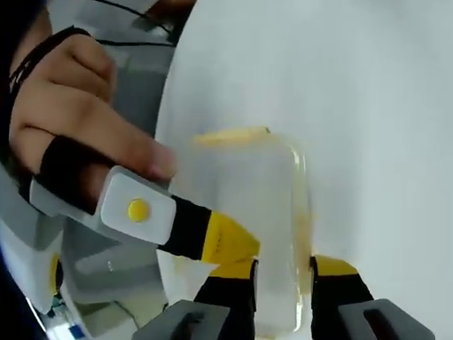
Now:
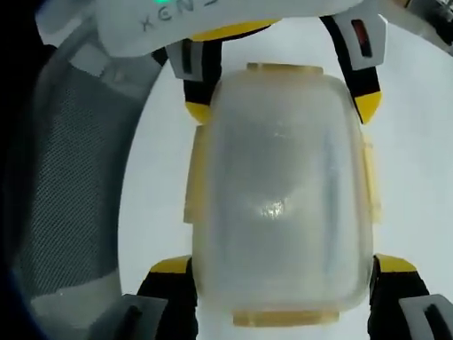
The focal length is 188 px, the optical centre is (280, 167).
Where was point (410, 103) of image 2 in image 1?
[412, 44]
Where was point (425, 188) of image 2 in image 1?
[429, 128]
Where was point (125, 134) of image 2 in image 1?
[153, 103]
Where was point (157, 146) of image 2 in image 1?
[179, 107]
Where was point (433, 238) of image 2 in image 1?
[438, 183]
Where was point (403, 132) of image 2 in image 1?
[402, 71]
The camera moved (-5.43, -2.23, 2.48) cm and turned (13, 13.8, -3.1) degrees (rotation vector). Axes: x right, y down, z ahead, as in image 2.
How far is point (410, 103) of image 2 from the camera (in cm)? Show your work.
Same point in image 1: (412, 44)
Lens distortion: too large to triangulate
Depth by eye ≈ 23.3 cm
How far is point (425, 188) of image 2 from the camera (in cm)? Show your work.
Same point in image 1: (429, 128)
Lens distortion: too large to triangulate
Depth by eye ≈ 19.0 cm
